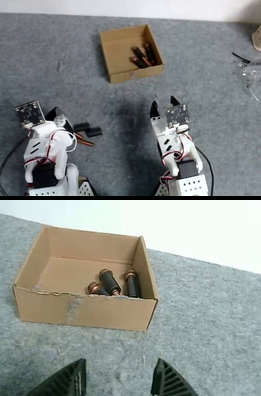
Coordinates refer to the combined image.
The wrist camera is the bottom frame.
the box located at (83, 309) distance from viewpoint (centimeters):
25
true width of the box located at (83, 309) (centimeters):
15
